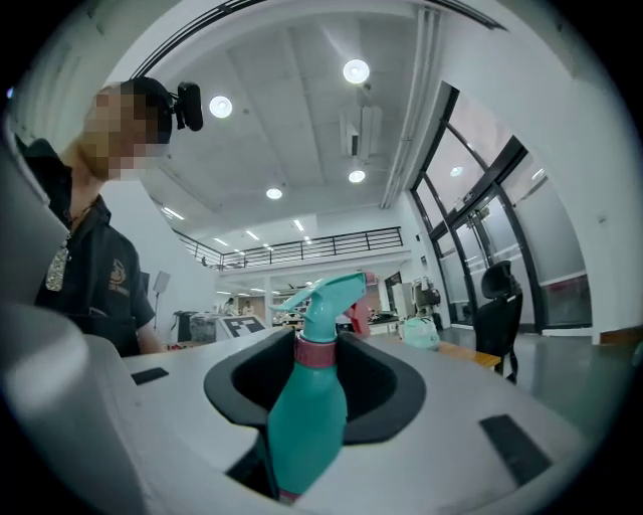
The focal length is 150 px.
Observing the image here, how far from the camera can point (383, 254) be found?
4306 mm

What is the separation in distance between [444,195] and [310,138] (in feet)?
11.074

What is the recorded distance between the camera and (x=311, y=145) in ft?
11.045

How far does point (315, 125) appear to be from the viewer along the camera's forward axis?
2.911 metres

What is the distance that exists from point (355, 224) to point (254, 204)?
11.754 feet

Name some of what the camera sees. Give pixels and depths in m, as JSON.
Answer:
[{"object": "pink collar", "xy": [314, 351], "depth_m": 0.081}]

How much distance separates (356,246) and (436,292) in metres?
2.657

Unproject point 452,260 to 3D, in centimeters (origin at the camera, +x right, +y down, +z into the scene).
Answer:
(304.6, 8.7, 277.2)

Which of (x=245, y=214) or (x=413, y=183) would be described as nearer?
(x=413, y=183)

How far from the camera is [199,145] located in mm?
2726

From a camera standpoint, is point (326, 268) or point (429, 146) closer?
point (429, 146)

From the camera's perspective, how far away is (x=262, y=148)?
3.287 meters

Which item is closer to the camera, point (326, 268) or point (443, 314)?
point (443, 314)

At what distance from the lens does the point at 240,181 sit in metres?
4.345

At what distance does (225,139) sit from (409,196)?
5057 millimetres

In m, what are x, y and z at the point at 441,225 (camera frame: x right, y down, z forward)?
(2.842, -0.699, 2.893)

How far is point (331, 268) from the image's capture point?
4.487 meters

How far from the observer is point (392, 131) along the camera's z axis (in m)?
2.983
